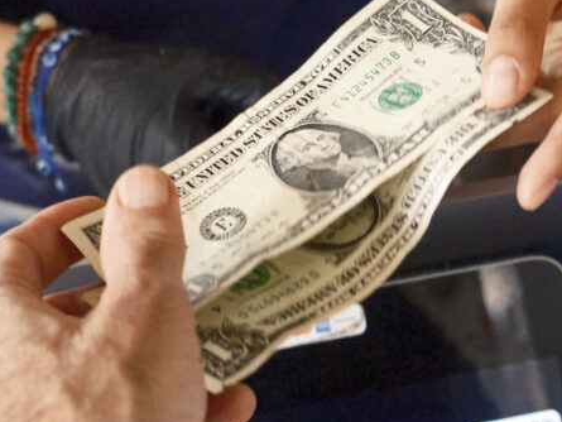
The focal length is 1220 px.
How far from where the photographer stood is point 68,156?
3.38 ft

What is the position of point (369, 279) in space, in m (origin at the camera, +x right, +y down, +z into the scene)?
(0.05, 0.04, 0.72)

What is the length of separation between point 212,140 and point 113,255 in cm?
23

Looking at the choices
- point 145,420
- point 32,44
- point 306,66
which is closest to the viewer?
point 145,420

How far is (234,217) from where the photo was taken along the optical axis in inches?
31.6

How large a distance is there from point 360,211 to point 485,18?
2.54 metres

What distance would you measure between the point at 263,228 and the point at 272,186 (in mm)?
38

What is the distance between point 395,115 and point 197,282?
0.60 ft

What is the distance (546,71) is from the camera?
0.97 meters

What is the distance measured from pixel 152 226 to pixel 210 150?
223 mm

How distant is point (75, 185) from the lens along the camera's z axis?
121 cm

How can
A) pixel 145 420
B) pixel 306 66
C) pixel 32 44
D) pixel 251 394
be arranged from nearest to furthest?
pixel 145 420
pixel 251 394
pixel 306 66
pixel 32 44

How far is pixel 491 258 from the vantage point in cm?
84

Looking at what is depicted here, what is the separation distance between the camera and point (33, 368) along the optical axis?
1.94ft

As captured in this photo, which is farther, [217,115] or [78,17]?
[78,17]

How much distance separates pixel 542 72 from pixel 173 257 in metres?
0.45

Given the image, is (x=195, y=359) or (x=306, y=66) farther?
(x=306, y=66)

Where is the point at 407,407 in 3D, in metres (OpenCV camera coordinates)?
(0.08, 0.13, 0.82)

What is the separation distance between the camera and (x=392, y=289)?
31.4 inches

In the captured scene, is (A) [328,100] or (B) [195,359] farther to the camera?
(A) [328,100]

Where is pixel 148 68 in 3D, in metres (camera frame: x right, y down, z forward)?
(-0.10, -0.11, 0.93)

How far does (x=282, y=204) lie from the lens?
0.80 metres

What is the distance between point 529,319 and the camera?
80 cm
